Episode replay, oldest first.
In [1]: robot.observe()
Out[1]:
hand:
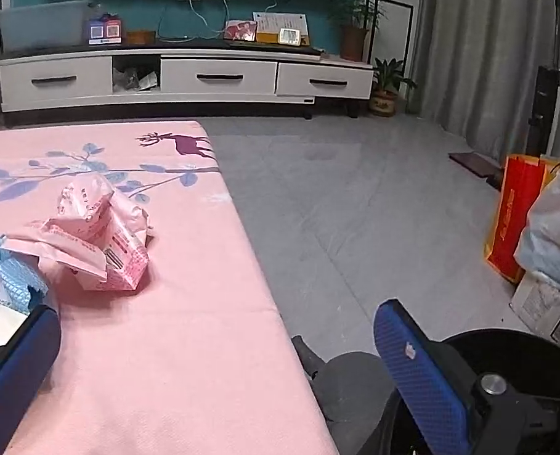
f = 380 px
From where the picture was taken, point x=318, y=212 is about 1.2 metres away.
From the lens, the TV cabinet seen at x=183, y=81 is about 1.7 metres away.
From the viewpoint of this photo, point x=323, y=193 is 1.3 metres away.
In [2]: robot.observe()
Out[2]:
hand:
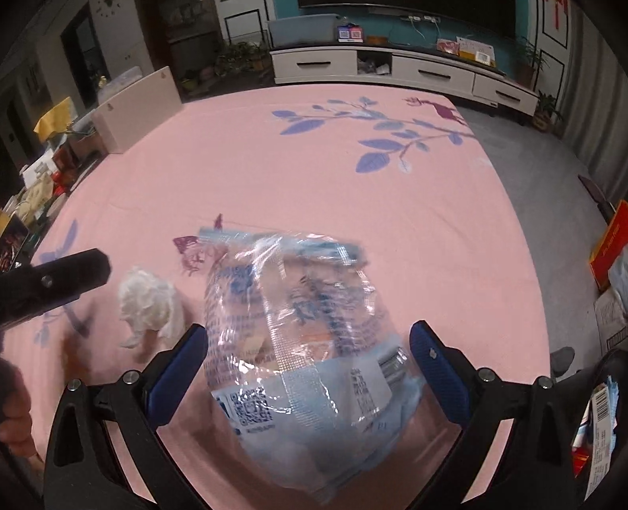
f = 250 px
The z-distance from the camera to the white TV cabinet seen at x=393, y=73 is 1.2 metres.
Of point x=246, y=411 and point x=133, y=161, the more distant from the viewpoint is point x=133, y=161.
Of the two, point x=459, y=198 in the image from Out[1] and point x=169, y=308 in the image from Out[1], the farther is point x=459, y=198 in the image from Out[1].
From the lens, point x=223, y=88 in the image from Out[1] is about 1.8 metres away.
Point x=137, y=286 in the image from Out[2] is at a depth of 0.1 metres.
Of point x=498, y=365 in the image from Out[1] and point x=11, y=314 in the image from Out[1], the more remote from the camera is point x=498, y=365 in the image from Out[1].
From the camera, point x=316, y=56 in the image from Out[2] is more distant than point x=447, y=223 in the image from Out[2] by 1.1 metres.
